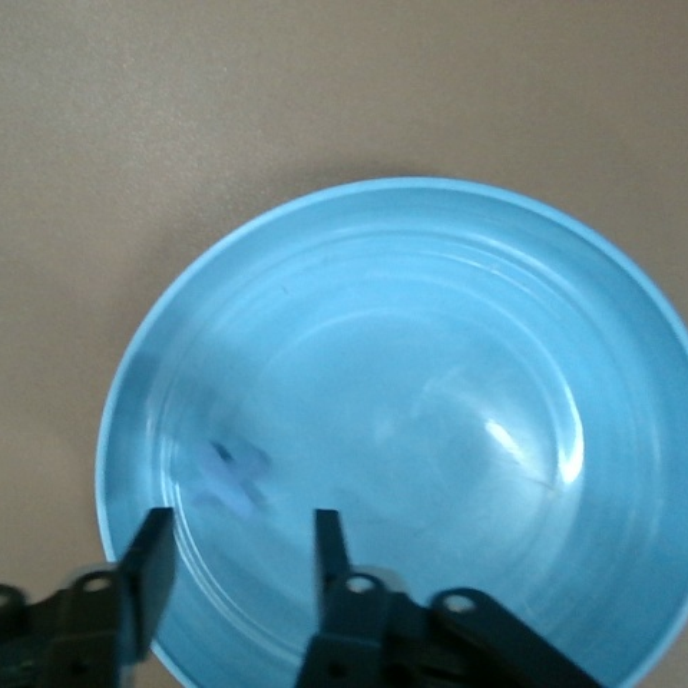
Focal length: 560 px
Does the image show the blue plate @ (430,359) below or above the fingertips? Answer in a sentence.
In the image, the blue plate @ (430,359) is above the fingertips.

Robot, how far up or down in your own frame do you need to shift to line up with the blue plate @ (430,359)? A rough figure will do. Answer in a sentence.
Relative to where the jaws point in the wrist view, the blue plate @ (430,359) is 6 centimetres up.

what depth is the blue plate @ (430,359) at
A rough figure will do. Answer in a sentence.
The z-distance from the camera to the blue plate @ (430,359) is 19 centimetres.

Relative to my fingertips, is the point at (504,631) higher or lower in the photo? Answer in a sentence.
In the photo, the point at (504,631) appears lower than the fingertips.

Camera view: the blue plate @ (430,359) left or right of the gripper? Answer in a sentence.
To center on the blue plate @ (430,359), the arm must translate right.

